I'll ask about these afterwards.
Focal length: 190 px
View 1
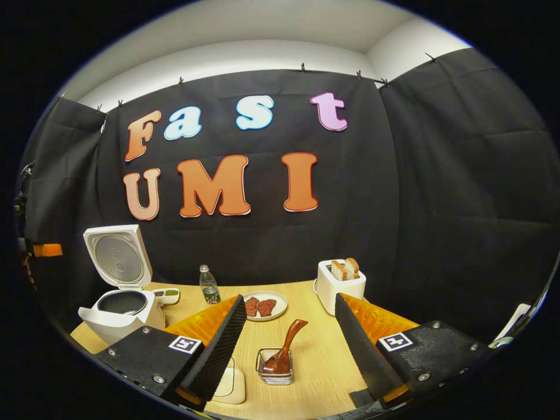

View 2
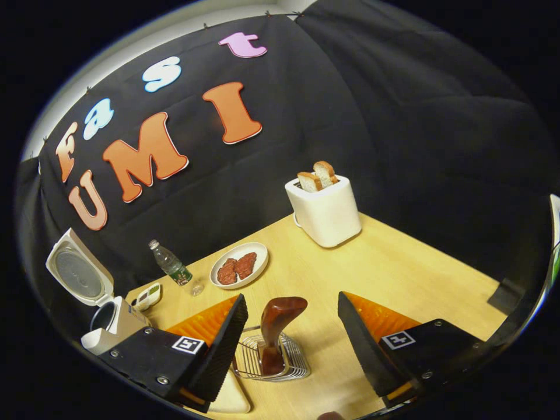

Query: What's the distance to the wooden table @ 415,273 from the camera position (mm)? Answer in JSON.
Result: {"estimate_mm": 245}
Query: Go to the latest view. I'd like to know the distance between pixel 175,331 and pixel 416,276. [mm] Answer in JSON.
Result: {"estimate_mm": 343}
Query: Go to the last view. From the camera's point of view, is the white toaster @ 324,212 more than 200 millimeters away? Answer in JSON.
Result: {"estimate": true}
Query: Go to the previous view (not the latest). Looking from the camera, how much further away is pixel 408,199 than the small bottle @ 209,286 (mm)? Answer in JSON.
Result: {"estimate_mm": 231}
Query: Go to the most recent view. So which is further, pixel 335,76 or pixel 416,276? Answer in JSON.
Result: {"estimate": "pixel 335,76"}
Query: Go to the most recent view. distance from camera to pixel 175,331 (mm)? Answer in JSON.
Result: {"estimate_mm": 73}
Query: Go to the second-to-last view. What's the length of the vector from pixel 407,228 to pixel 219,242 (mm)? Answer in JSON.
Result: {"estimate_mm": 958}
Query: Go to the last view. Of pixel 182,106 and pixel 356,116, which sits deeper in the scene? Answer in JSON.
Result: {"estimate": "pixel 356,116"}
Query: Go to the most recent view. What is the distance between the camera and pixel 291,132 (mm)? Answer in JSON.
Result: {"estimate_mm": 694}
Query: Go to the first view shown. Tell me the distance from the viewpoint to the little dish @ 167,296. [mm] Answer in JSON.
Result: {"estimate_mm": 657}
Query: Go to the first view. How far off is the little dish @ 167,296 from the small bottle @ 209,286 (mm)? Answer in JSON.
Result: {"estimate_mm": 324}
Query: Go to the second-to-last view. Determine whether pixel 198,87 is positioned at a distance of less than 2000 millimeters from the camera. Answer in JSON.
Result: {"estimate": true}
